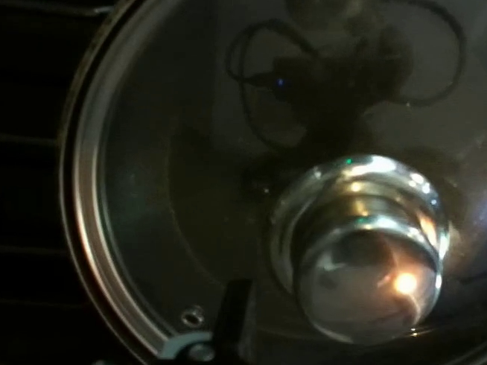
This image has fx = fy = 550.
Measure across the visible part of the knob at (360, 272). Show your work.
Physical size ~ 5.8 cm
Endpoints: (360, 156), (360, 343)
Size in pixels = 343 - 156 = 187 px
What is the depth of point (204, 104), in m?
0.185
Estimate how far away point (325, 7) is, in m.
0.172
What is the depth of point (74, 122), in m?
0.170
